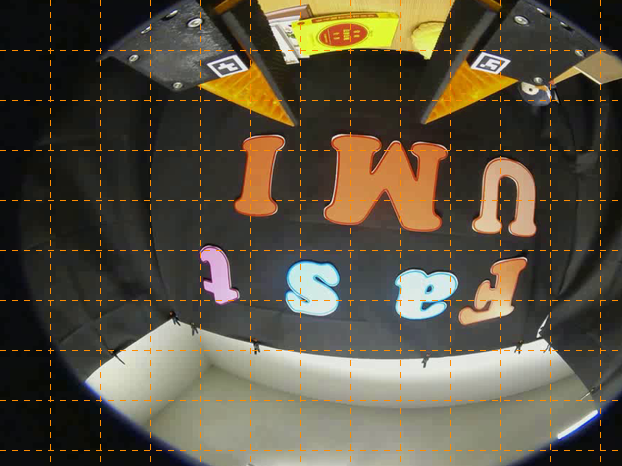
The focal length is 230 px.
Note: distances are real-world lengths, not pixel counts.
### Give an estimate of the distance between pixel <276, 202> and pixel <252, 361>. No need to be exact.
1653 millimeters

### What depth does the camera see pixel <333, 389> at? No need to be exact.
1515 millimeters

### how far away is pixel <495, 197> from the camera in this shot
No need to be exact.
593 millimeters

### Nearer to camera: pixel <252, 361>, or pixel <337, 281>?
Pixel <337, 281>

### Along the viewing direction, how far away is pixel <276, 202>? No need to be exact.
747 millimeters

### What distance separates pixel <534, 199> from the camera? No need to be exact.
565 millimeters

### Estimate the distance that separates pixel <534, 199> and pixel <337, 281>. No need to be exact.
829 millimeters

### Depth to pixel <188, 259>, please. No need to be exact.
917 millimeters

